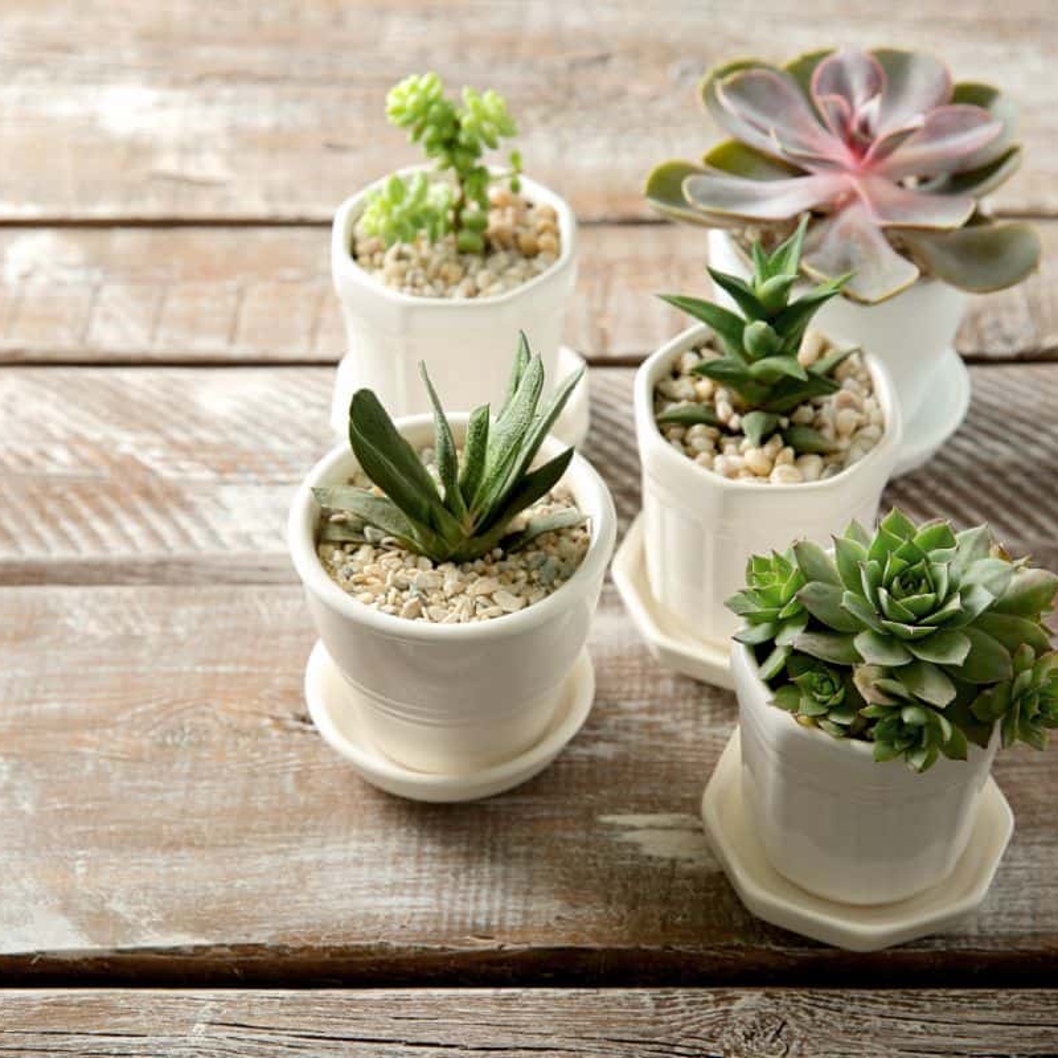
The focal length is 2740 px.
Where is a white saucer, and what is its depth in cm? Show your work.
Location: (833, 914)
Endpoints: (710, 844), (985, 892)
Size in pixels = √((985 - 710)² + (892 - 844)²) = 279 px
True size ≈ 6.8 cm
Distance from the camera = focal length × true size / size in pixels = 2740 × 6.8 / 279 = 66.8 cm
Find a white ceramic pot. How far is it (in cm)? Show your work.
Location: (454, 663)
Endpoints: (302, 583), (565, 676)
Size in pixels = √((565 - 302)² + (676 - 583)²) = 279 px
True size ≈ 6.7 cm
Distance from the camera = focal length × true size / size in pixels = 2740 × 6.7 / 279 = 65.8 cm
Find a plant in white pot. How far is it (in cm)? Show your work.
Location: (747, 445)
Endpoints: (668, 660), (802, 225)
Size in pixels = √((802 - 668)² + (660 - 225)²) = 455 px
True size ≈ 11.4 cm
Distance from the camera = focal length × true size / size in pixels = 2740 × 11.4 / 455 = 68.7 cm
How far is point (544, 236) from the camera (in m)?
0.752
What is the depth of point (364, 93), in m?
0.900
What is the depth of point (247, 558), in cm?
75.1
